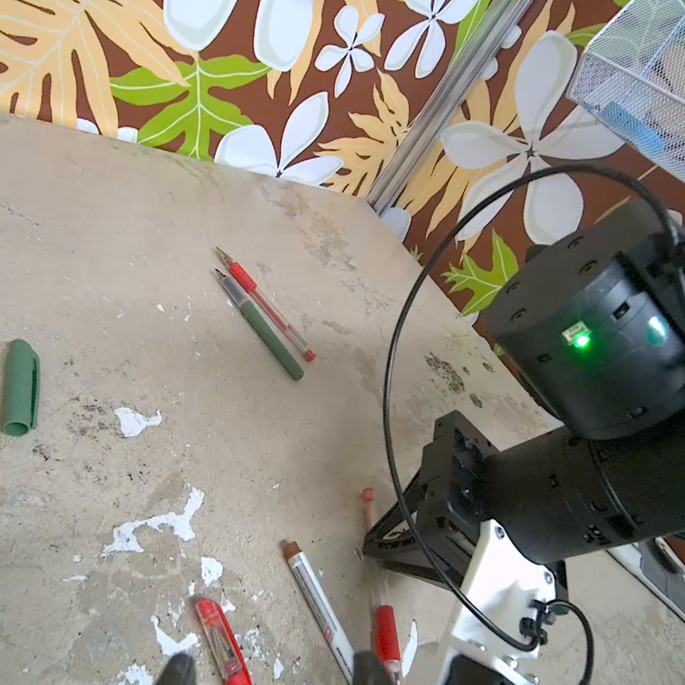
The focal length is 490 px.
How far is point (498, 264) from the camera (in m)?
0.737
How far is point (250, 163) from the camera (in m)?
0.675
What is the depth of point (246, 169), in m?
0.677
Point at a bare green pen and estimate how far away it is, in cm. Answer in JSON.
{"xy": [239, 296], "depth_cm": 43.5}
